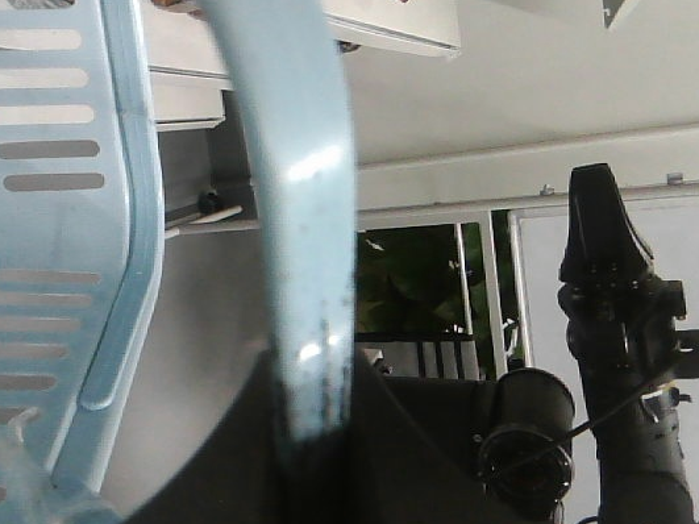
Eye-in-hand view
1. What is the depth value of point <535, 235>? Roughly is fine.
123 cm, roughly.
2. Which one is more distant from the lens: the slotted basket wall near <21, 206> or point <489, 103>?
I think point <489, 103>.
3. distance from camera to point <13, 165>? Roughly is fine.
It's about 28 cm away.
4. I need to know which is nearer the camera, point <45, 448> or point <603, 461>.
Point <45, 448> is in front.
5. What's the z-distance of point <585, 382> from the camera? Roughly is fine.
About 45 cm.
6. how far is it point <45, 448> to point <13, 165>
Roughly is fine.
It comes to 13 cm.
